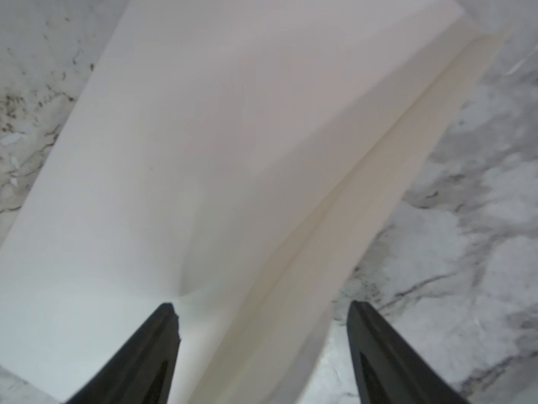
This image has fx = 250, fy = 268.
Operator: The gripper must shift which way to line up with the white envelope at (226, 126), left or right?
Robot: Left
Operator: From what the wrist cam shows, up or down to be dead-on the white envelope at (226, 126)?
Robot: Up
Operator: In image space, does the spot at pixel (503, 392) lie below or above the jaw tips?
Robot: Below
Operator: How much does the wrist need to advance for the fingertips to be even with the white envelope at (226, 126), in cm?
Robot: 3.2 cm
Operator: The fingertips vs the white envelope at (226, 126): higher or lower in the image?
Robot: Lower
